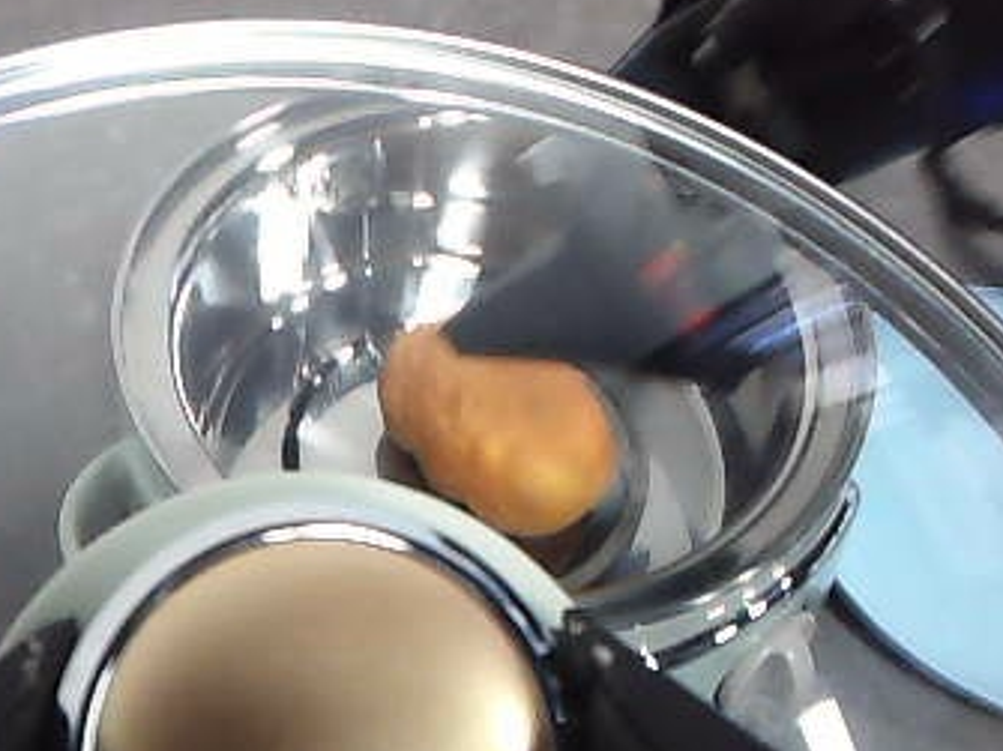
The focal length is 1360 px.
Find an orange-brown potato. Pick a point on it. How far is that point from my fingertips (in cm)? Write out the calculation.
Where the fingertips would meet: pixel (314, 658), depth ≈ 13.3 cm
Orange-brown potato: pixel (510, 435), depth ≈ 45.1 cm
Forward = object depth - fingertip depth = 45.1 - 13.3 = 31.8 cm
Right of the fingertips ≈ 6.5 cm
Down from the fingertips ≈ -1.0 cm
Straight-line distance = √(forward² + right² + down²) = √(31.8² + 6.5² + (-1.0)²) = 32.5 cm
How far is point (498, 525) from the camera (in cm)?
45.7
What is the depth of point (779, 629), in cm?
39.8
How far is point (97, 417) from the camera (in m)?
0.56
